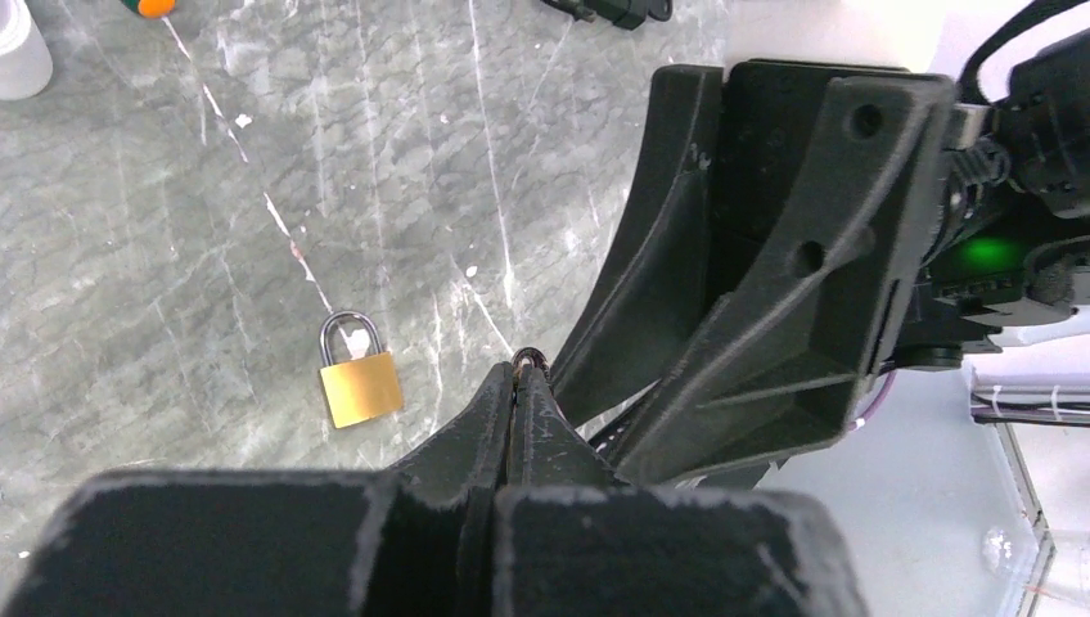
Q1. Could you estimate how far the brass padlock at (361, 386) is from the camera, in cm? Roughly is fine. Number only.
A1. 28

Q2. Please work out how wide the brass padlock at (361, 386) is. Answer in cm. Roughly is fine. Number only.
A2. 4

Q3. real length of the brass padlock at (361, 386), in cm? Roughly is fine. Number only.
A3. 6

